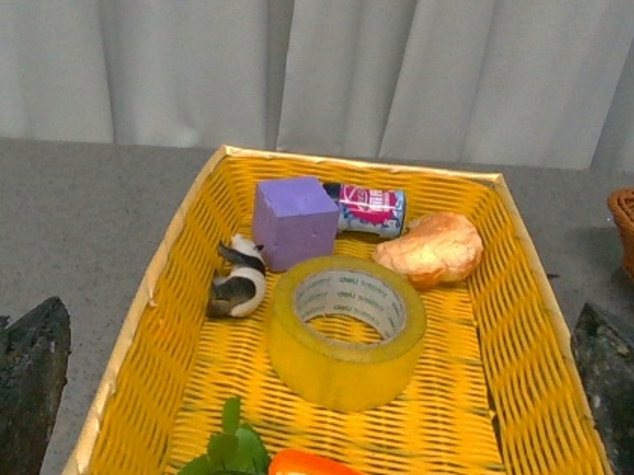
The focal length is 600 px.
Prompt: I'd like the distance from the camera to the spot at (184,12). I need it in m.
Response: 0.632

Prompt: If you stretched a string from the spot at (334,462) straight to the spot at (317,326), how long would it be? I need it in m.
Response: 0.147

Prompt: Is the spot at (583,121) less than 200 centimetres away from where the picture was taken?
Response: yes

